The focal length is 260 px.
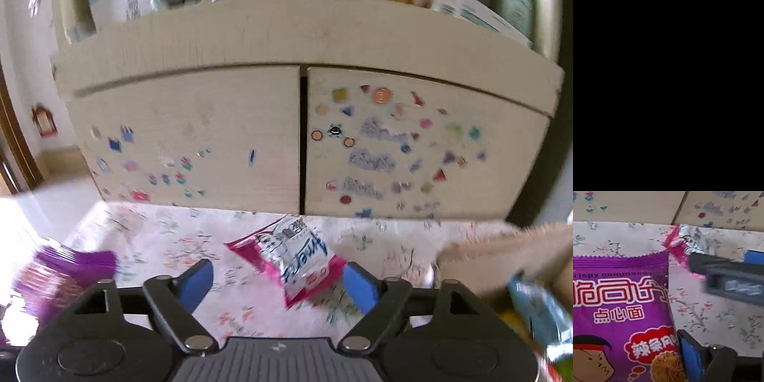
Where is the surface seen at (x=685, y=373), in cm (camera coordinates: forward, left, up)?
(12.8, -1.0, -4.5)

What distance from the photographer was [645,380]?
118 millimetres

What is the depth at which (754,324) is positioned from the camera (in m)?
0.291

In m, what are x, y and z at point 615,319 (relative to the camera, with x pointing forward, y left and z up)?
(0.128, 0.027, -0.017)

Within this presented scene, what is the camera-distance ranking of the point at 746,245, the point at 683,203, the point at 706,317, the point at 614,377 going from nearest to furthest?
the point at 614,377, the point at 706,317, the point at 683,203, the point at 746,245

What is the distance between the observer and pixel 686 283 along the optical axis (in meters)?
0.297

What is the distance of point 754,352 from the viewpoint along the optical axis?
266mm

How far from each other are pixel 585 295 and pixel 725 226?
1.078 feet

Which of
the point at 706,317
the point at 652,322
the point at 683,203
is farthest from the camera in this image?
the point at 683,203

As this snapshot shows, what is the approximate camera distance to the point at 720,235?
388 millimetres

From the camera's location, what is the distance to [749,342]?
0.272m

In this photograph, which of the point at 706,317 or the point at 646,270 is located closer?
the point at 646,270

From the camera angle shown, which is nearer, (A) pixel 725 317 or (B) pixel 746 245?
(A) pixel 725 317

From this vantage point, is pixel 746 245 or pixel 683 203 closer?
pixel 683 203

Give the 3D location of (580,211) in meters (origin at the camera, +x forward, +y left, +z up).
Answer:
(0.289, 0.106, 0.092)

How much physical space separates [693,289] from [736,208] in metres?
0.170

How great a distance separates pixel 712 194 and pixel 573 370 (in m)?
0.305

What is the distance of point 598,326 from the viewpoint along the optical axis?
123 millimetres

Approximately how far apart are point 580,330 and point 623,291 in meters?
0.034

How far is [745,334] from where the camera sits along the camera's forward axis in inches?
10.93

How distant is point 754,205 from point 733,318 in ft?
0.674

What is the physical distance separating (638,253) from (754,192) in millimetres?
209

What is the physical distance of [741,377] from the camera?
0.094 m
